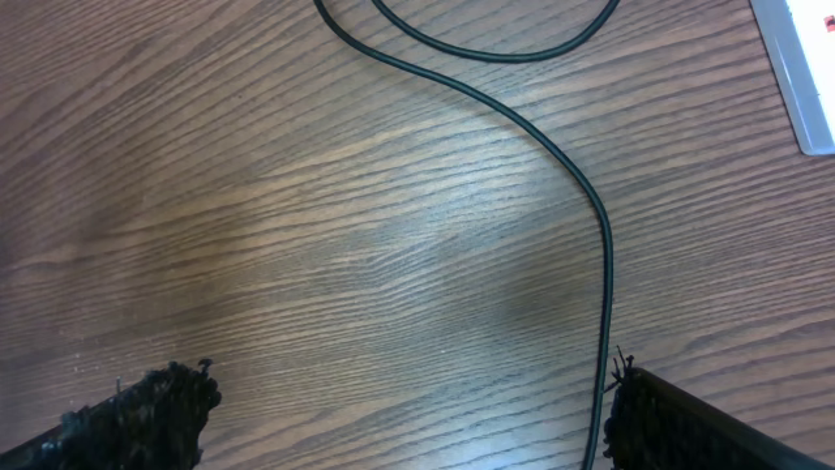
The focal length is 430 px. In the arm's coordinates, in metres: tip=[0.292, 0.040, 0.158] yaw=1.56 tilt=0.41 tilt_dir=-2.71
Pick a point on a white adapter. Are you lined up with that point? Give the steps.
White adapter: pixel (796, 21)
Where the gripper would land: (465, 273)
Gap right in the image ~ 0.154 m
Gap up in the image ~ 0.127 m
Image right, in the arm's axes = (cos(yaw), sin(yaw)) = (cos(1.56), sin(1.56)) = (0.011, 1.000)
Image up, in the arm's axes = (-sin(yaw), cos(yaw)) = (-1.000, 0.011)
Move = gap right * image right + gap up * image up = 0.154 * (0.011, 1.000) + 0.127 * (-1.000, 0.011) = (-0.125, 0.155) m
New position = tip + move = (0.292, 0.040) + (-0.125, 0.155) = (0.167, 0.195) m
Distance to move = sqrt((-0.125)**2 + 0.155**2) = 0.199 m
Lined up (within 0.02 m)? 0.199 >= 0.02, so no
